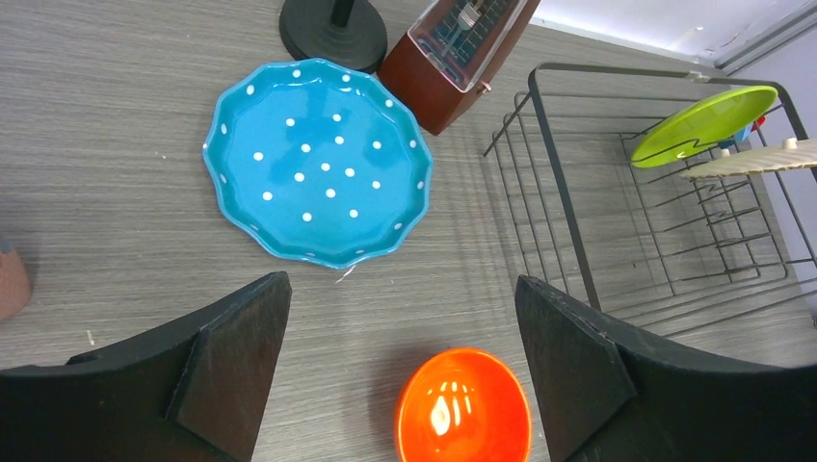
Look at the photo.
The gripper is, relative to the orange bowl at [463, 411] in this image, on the left.
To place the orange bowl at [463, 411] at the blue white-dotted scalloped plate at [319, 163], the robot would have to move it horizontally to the left in the image.
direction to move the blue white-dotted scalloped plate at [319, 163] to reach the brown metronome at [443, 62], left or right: right
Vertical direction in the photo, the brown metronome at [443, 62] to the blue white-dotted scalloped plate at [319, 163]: down.
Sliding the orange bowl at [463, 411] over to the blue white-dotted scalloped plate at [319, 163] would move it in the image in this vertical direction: up.
